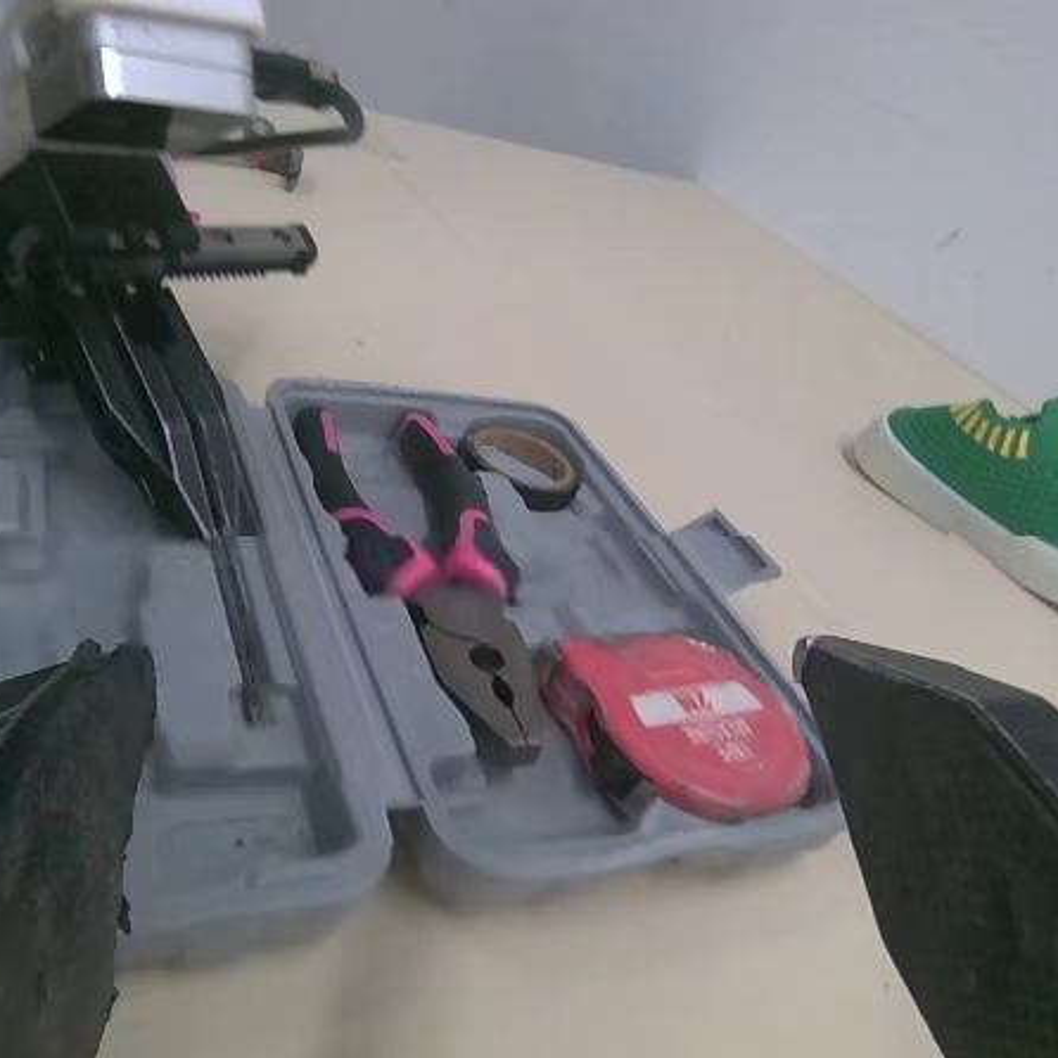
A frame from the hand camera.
If the image were rotated a full 360 degrees, which side would the textured lid be on, left or right?
=> right
First claim: the textured lid is nearer the camera than the red tape measure. Second claim: the red tape measure is nearer the camera than the textured lid. Which is false, the second claim or the first claim?
=> the second claim
A rangefinder aimed at the textured lid accidentally measured the red tape measure instead. Is the resulting reading for the textured lid too low or too high?
=> too high
Which side, right or left, should the arm veer to deliberately nudge the textured lid?
=> right
